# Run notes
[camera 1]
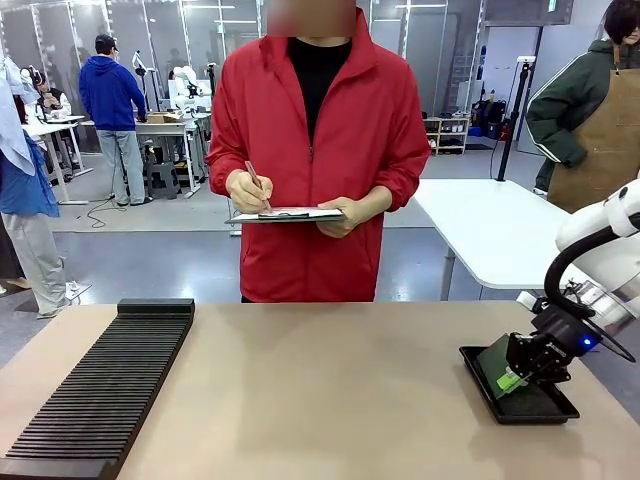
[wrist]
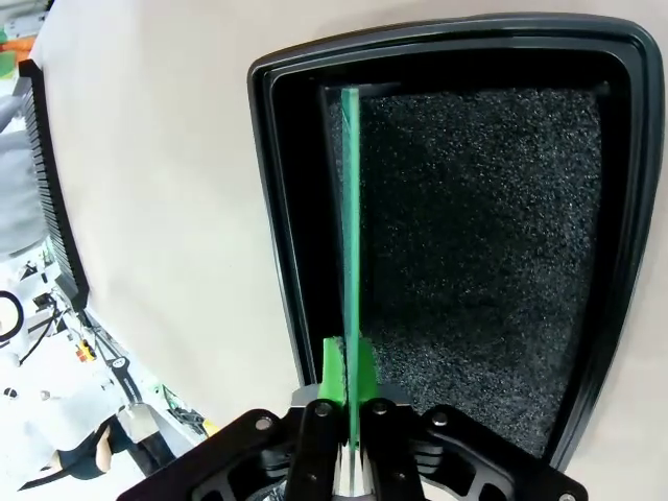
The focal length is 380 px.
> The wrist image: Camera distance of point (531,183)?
about 104 mm
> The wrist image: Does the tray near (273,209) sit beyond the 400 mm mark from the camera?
nope
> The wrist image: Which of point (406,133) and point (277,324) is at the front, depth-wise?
point (406,133)
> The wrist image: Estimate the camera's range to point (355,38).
about 102 mm
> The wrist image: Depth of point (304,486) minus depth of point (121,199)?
about -268 mm
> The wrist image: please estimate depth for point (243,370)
about 299 mm
